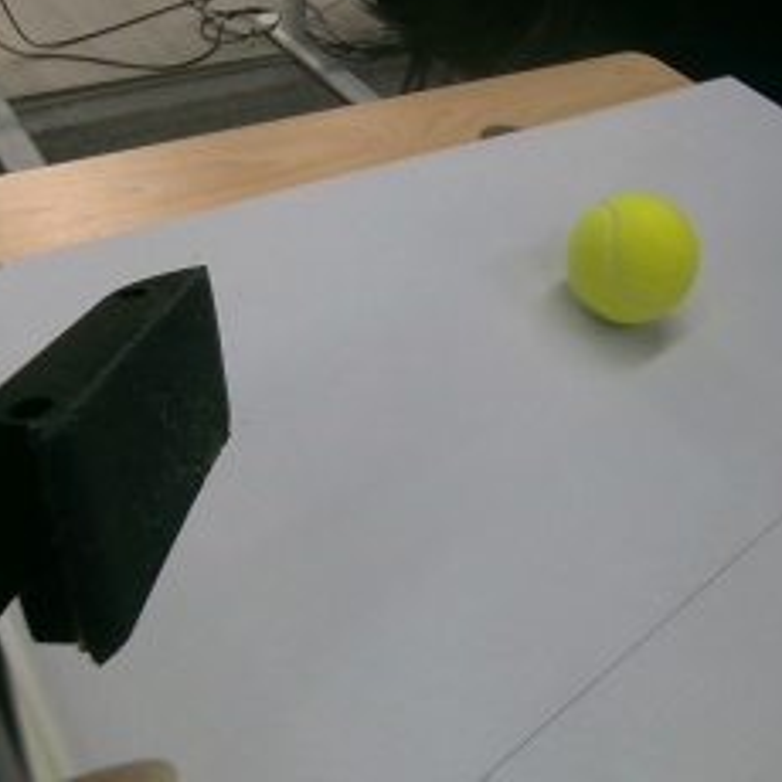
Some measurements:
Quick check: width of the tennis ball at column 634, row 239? ~63 millimetres.
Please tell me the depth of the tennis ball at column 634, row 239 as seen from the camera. ~351 millimetres.
